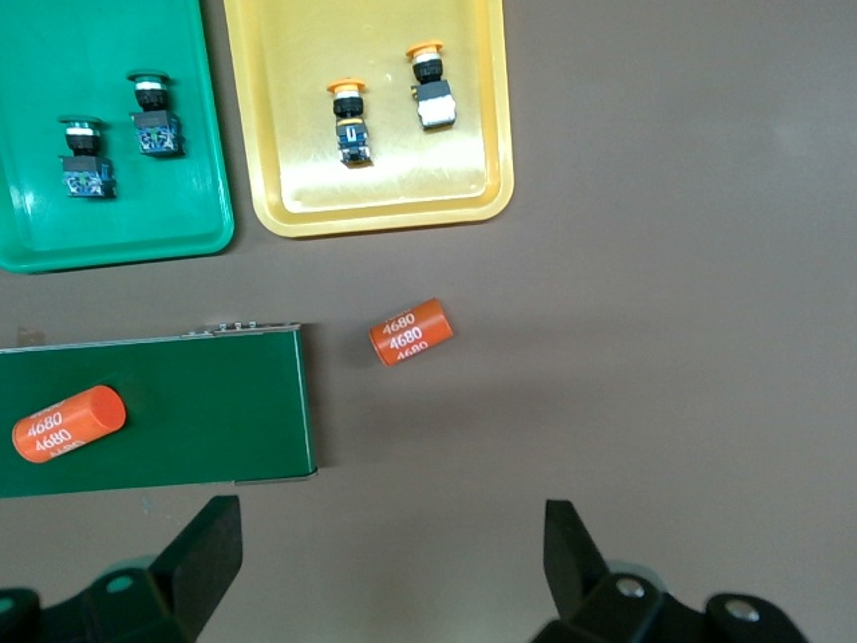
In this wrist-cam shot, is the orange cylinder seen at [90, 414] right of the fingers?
No.
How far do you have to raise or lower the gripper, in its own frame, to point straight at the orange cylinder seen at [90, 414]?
Down: 6.2 cm.
